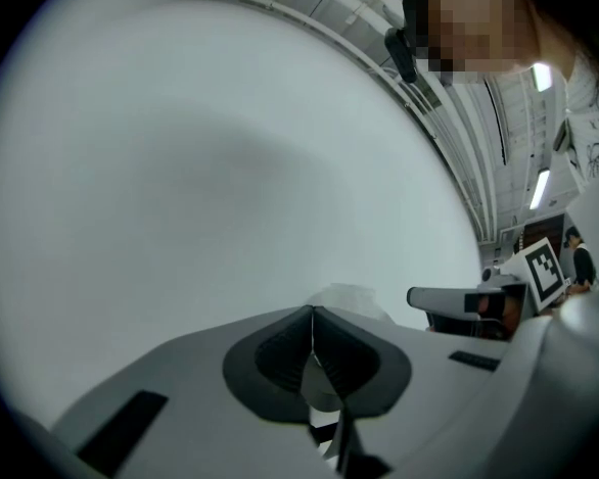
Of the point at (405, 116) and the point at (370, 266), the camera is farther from the point at (405, 116).
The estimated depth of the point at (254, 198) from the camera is 17 centimetres.
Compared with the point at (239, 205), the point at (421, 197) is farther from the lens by 22 centimetres.
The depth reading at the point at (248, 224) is 17 centimetres.
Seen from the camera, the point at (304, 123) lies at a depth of 22 centimetres.
